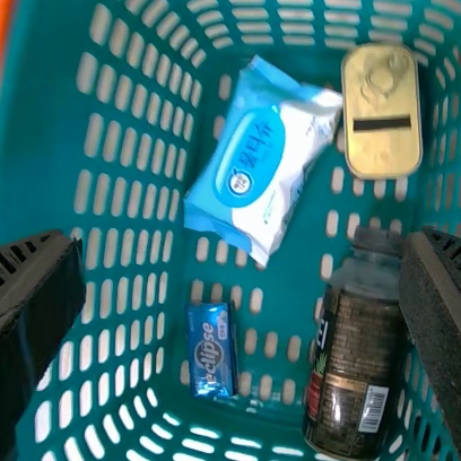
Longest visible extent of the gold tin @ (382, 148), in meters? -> Approximately 0.103 m
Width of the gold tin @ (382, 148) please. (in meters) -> Approximately 0.056 m
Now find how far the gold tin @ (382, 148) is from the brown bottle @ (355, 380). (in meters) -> Approximately 0.165 m
